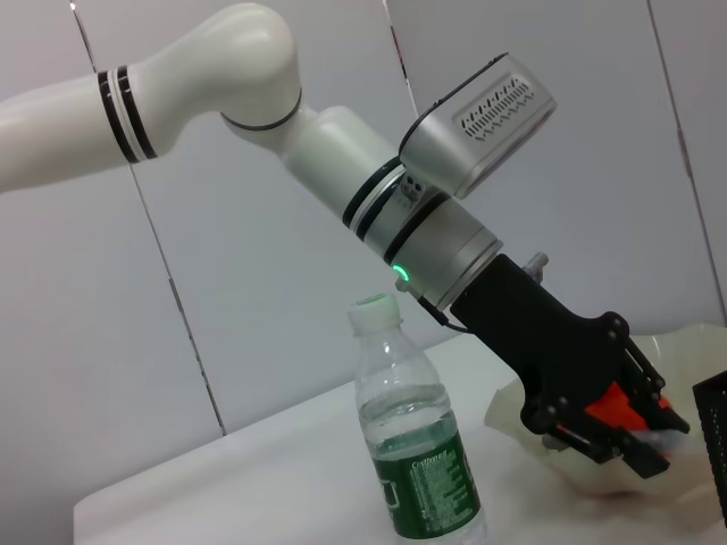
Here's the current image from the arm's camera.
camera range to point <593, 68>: 71.2 centimeters.
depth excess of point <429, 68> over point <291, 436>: 14.8 centimeters.
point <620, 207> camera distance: 73.8 centimeters.
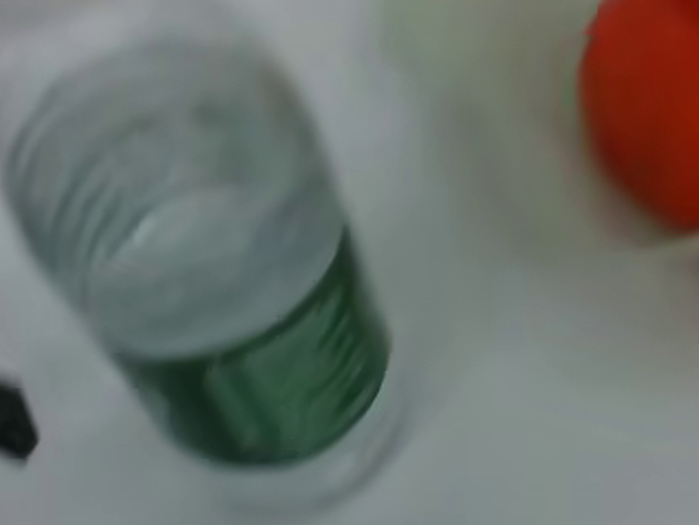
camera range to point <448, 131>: 38.0 centimeters.
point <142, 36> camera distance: 21.9 centimeters.
